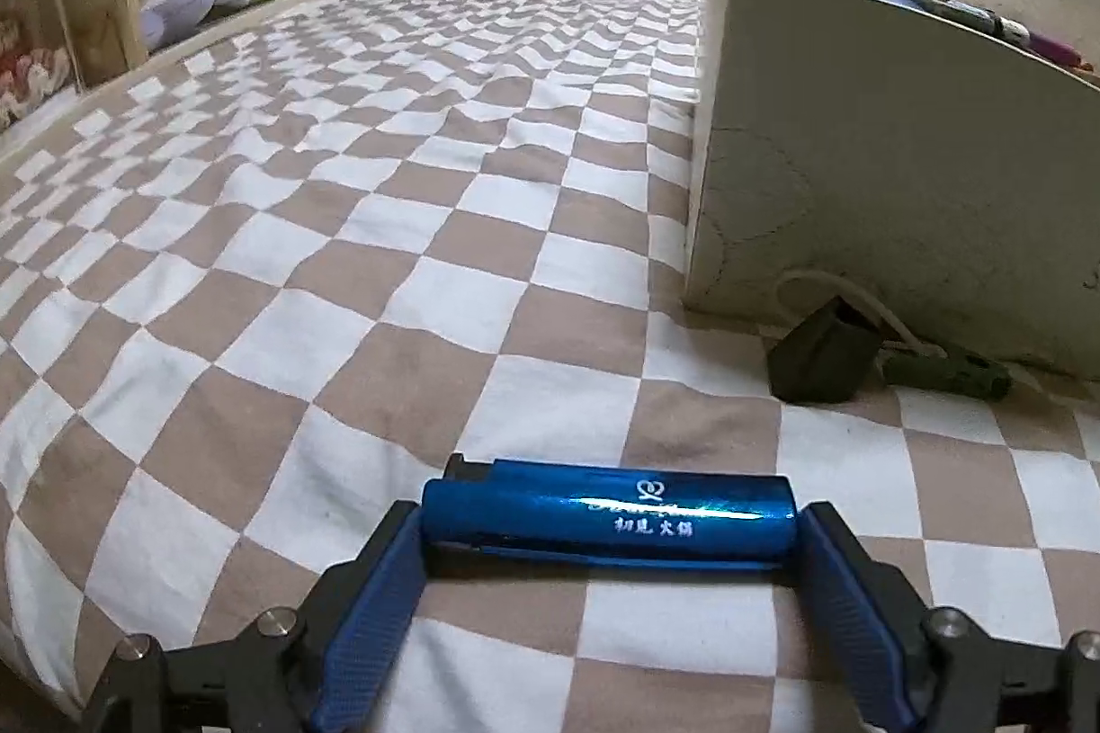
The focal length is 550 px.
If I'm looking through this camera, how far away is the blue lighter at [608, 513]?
10.6 cm
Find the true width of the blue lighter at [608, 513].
2.0 cm
